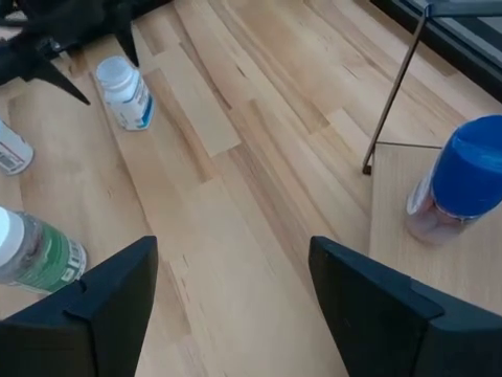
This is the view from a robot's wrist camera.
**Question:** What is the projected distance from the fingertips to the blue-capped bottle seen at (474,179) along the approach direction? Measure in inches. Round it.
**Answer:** approx. 3 in

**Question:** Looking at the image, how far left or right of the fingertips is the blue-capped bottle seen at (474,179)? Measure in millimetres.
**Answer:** right by 143 mm

